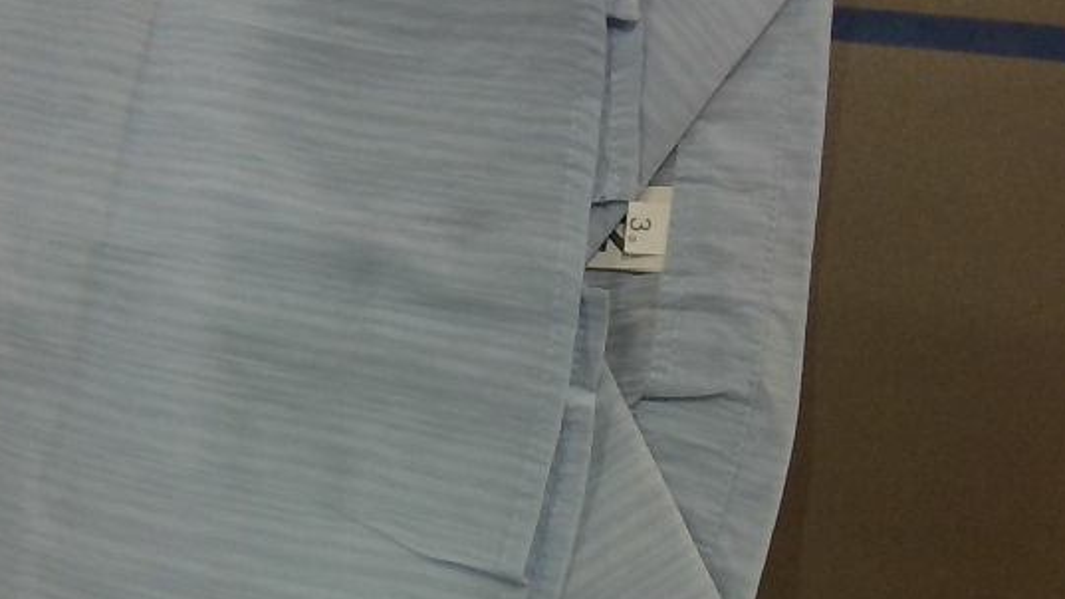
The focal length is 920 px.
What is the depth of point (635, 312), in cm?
26.6
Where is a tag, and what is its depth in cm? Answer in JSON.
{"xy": [637, 242], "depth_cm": 26.7}
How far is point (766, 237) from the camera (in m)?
0.26
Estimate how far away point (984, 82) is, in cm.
25.7
